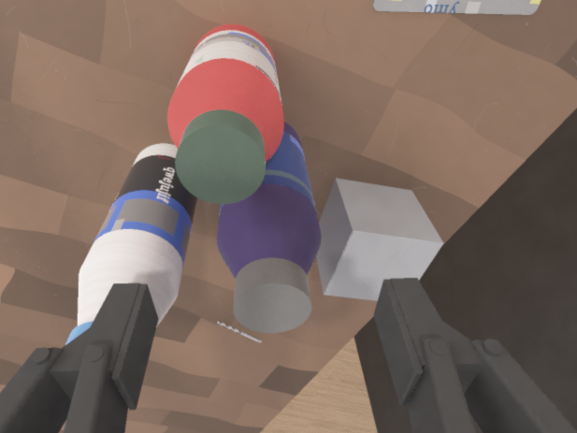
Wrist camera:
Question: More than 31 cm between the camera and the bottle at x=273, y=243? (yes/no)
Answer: No.

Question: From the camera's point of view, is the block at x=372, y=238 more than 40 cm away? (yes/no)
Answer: No.

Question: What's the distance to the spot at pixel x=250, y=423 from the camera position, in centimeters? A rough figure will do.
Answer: 48 cm.

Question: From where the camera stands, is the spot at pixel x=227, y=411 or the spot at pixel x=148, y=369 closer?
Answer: The spot at pixel x=148, y=369.

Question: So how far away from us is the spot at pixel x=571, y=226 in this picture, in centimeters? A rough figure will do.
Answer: 57 cm.

